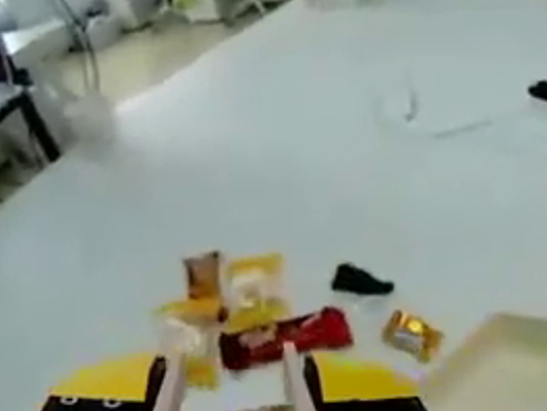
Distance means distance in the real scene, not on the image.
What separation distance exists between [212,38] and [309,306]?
3.403 meters

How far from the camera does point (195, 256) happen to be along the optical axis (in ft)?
1.368

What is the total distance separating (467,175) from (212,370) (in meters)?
0.298

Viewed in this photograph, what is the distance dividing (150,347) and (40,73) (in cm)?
213.0

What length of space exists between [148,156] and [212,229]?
0.673ft

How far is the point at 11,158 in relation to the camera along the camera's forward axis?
97.45 inches

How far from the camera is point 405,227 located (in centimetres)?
38.2

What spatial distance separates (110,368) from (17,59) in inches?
83.41

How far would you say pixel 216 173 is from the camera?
52.0 cm

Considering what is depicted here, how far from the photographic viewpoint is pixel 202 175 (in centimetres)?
52.0

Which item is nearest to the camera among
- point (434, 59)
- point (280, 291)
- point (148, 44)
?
point (280, 291)

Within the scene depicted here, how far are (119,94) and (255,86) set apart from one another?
2604 millimetres

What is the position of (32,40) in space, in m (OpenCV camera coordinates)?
(-1.160, -0.774, 1.773)

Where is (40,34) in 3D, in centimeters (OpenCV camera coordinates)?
(-116.3, -83.7, 184.9)

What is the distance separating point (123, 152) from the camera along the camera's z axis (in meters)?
0.619

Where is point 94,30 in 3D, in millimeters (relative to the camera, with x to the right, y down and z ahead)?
(-1845, -1788, 4001)

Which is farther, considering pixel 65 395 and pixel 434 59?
pixel 434 59

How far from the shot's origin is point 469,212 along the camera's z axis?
0.374 meters

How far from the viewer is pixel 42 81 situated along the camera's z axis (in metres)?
2.077

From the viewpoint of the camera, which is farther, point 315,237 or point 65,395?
point 315,237

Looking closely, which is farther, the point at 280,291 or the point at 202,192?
the point at 202,192

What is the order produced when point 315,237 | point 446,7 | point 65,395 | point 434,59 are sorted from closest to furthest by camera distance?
1. point 65,395
2. point 315,237
3. point 434,59
4. point 446,7

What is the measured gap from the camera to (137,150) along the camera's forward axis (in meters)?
0.613
